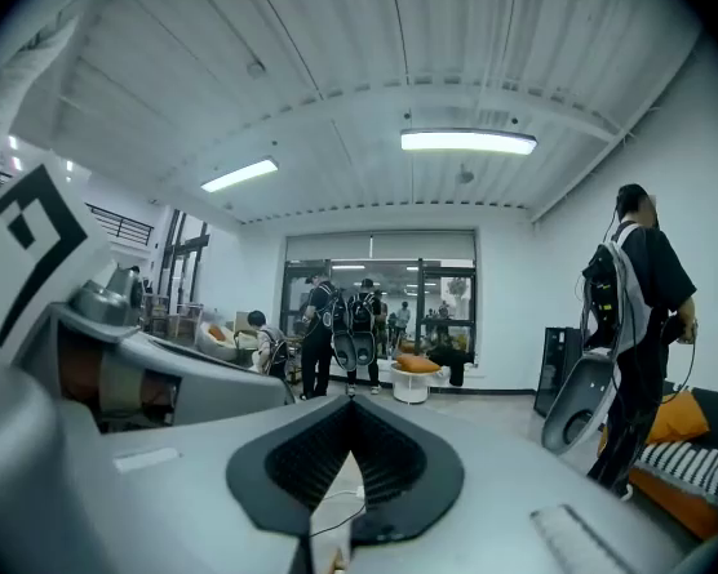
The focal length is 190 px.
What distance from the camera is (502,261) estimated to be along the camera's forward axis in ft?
8.22

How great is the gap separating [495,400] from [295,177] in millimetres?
4019

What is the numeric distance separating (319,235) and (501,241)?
3.04 m

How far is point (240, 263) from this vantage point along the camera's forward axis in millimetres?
3715

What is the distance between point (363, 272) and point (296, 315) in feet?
4.90

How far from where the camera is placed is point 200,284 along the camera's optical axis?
4.14 metres

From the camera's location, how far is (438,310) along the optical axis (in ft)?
9.62

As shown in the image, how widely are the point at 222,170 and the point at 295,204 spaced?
1.25 metres

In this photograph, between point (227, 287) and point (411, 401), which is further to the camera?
point (227, 287)

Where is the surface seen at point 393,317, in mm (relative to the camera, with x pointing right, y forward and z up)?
(556, 3101, -499)

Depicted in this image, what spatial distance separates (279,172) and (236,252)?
235.5cm

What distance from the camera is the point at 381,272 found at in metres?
3.22

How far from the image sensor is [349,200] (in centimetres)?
294.7

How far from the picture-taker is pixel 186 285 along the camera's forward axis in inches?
171.53

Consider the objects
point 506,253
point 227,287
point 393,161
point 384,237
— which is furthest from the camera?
point 227,287

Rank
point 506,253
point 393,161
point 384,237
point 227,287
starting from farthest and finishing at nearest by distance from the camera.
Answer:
point 227,287, point 384,237, point 506,253, point 393,161

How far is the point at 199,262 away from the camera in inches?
168.40

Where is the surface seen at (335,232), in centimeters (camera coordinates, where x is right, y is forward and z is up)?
(-42.7, 346.3, 98.5)

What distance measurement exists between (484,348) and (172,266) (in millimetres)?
7844

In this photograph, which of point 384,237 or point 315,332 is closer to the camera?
point 315,332

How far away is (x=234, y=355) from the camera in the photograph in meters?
2.87

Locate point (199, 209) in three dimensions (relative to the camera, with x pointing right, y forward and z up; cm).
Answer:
(-268.5, 265.4, 136.4)
